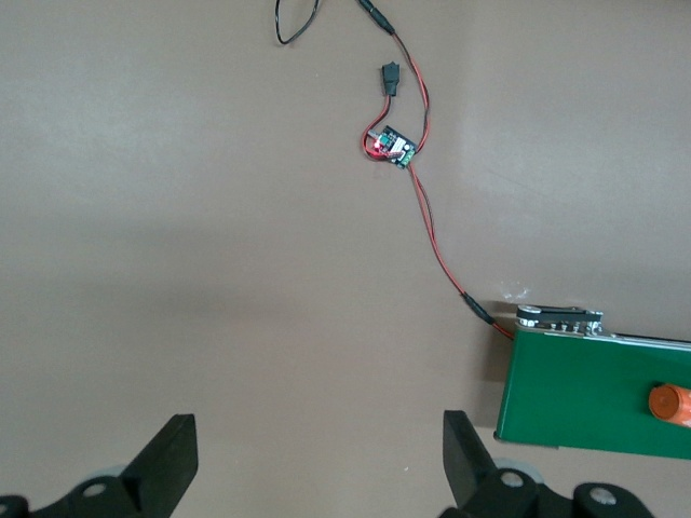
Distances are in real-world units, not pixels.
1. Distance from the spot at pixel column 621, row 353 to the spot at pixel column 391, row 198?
~34.7 cm
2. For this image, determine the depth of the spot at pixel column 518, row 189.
~54.9 cm
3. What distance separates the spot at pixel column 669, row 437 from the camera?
~53.2 cm
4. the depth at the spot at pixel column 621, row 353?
~51.6 cm
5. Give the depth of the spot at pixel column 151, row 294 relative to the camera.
~57.0 cm
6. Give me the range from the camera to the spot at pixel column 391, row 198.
~55.0 cm
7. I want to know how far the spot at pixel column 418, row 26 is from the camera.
~51.3 cm
